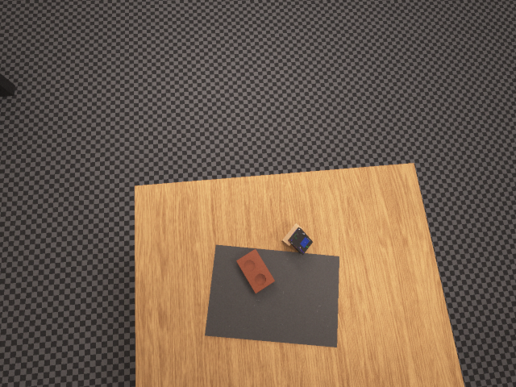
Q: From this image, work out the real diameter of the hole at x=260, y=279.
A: about 3.9 centimeters
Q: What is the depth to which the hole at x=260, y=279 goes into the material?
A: about 1.0 centimeters
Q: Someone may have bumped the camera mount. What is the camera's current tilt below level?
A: about 76°
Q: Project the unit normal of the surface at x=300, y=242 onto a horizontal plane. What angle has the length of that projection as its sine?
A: about 37°
